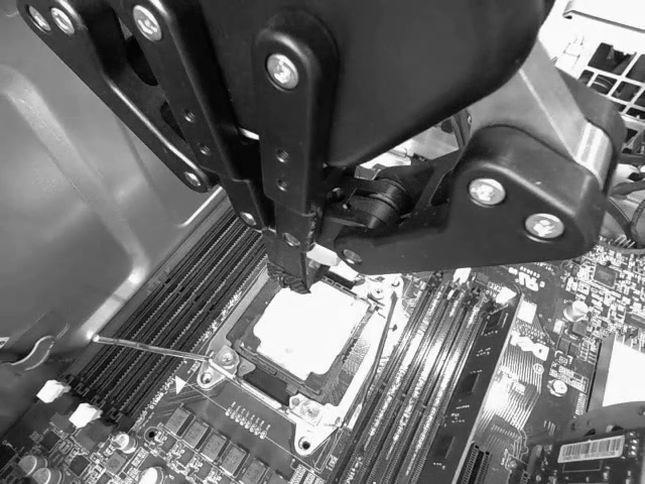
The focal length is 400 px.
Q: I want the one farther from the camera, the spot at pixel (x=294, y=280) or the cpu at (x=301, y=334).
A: The cpu at (x=301, y=334).
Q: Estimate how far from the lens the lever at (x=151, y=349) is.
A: 0.196 m.
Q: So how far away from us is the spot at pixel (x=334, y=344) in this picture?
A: 0.194 m.
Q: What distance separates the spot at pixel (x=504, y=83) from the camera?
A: 0.058 m.
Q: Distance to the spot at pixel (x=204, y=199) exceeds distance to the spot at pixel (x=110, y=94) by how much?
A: 0.143 m.
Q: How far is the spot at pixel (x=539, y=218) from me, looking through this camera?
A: 0.067 m.
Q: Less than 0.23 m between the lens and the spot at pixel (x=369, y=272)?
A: Yes.
